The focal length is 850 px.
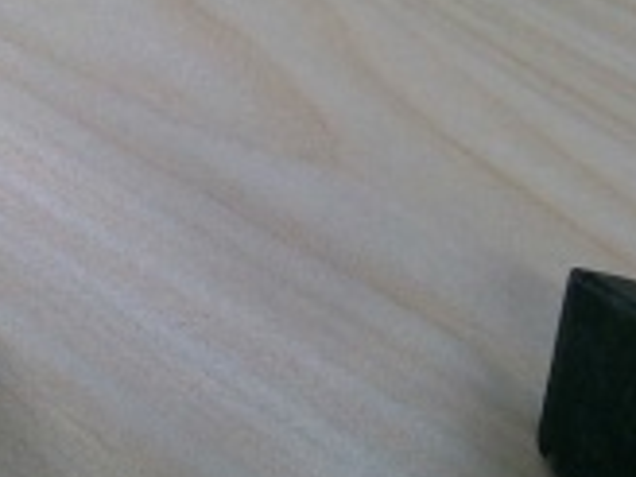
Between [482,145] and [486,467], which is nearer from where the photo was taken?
[486,467]

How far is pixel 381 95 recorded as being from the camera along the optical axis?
0.134 meters

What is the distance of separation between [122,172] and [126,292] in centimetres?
1.9

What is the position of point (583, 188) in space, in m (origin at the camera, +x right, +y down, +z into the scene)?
(0.037, -0.007, 0.132)

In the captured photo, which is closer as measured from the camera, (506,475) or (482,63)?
(506,475)

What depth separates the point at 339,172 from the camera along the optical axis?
0.126 m

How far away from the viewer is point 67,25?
0.427 feet

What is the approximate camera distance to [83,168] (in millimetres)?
118

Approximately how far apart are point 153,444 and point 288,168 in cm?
4.5

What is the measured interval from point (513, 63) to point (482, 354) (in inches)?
2.01

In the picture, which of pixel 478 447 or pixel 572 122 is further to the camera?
pixel 572 122

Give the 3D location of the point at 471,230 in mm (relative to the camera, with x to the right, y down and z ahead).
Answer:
(20, -1, 125)

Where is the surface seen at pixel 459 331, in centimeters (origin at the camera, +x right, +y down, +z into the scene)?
(1.8, 1.2, 11.6)

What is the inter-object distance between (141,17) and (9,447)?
7.2 cm

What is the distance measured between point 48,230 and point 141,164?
1.7 cm

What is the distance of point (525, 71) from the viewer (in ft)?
0.465

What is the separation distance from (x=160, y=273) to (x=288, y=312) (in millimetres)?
18

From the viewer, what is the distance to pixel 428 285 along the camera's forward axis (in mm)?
119

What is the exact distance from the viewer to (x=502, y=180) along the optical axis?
0.130 metres

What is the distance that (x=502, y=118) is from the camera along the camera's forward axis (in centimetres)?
13.6

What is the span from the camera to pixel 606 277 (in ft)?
0.295
